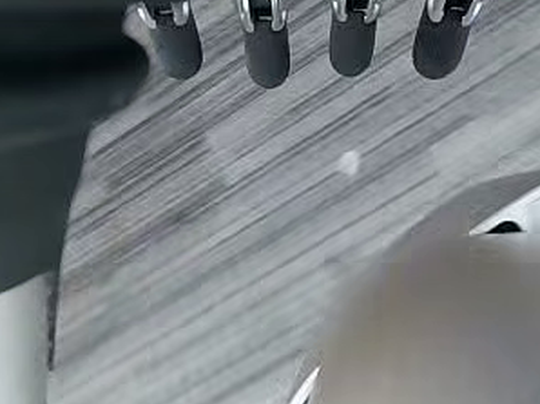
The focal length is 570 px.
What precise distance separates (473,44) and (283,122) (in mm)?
224

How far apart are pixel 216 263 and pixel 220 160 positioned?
0.410ft

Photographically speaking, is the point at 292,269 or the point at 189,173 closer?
the point at 292,269

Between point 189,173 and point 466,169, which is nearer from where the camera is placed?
point 466,169

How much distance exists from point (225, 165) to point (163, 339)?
0.217 metres

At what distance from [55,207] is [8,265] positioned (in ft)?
0.036

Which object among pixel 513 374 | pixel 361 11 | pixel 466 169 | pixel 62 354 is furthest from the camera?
pixel 62 354

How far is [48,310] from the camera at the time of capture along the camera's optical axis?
0.102 m

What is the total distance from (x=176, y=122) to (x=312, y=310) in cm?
28.7

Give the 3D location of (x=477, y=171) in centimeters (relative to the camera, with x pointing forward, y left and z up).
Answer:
(61.3, -21.7, 3.2)

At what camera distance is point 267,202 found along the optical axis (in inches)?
26.04

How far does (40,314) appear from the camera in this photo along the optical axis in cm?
9.8

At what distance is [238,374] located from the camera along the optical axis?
62.7 centimetres

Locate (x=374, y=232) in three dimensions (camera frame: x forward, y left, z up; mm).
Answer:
(625, -112, -33)

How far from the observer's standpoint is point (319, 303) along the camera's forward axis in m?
0.621

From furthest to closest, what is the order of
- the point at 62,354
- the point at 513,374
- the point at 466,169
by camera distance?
the point at 62,354
the point at 466,169
the point at 513,374

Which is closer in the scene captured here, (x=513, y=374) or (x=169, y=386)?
(x=513, y=374)

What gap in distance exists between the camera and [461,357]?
165 mm

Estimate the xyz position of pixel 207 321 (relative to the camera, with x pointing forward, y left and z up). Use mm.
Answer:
(647, 72, -136)

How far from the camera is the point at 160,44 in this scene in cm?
18.4

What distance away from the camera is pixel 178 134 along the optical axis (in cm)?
70.8

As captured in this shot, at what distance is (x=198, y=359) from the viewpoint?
2.101 feet

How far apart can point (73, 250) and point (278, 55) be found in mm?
581
